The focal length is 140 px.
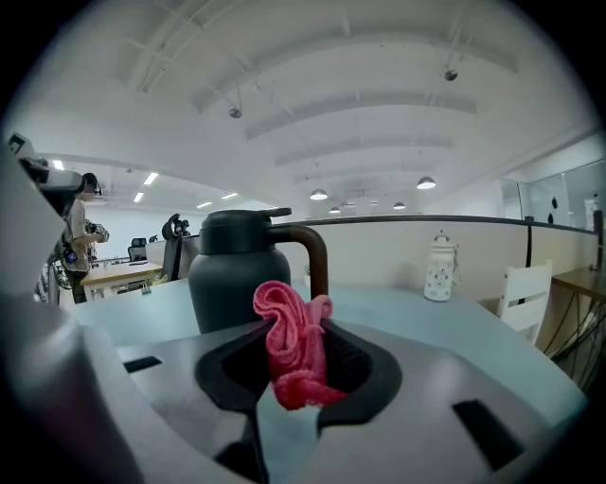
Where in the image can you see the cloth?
(293, 344)

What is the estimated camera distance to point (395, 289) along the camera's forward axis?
42.2 centimetres

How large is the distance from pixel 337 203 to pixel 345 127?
3641 mm

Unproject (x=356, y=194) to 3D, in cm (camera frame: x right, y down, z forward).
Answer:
(238.4, -224.5, 581.6)

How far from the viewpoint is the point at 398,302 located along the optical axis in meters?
0.34

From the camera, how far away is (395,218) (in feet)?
1.44

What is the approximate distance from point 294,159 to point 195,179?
290.1cm

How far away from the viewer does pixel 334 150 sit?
362.0 cm

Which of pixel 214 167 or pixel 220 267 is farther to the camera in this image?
pixel 214 167

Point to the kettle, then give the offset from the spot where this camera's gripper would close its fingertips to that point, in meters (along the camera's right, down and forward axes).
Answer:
[237,274], offset (-0.055, -0.025, 0.022)

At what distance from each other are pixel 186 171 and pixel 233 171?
1244 mm

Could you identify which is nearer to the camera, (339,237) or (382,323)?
(382,323)

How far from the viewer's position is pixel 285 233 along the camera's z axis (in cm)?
16.0

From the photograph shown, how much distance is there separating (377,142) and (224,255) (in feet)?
15.47

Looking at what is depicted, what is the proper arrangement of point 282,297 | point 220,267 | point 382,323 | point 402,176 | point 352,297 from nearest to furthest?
1. point 282,297
2. point 220,267
3. point 382,323
4. point 352,297
5. point 402,176

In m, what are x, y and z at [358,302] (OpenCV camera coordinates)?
(0.161, 0.165, 0.375)

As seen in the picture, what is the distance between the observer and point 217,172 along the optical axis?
272.8 centimetres

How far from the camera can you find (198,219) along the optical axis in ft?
20.30

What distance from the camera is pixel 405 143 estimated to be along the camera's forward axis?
293.2 centimetres
